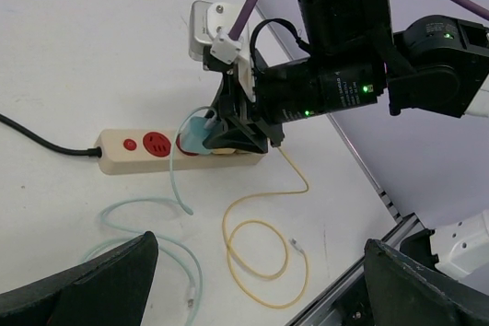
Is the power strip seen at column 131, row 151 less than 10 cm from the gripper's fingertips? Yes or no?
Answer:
no
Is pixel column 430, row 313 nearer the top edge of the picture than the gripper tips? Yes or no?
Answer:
no
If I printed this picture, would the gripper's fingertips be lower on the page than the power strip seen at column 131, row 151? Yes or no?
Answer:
yes
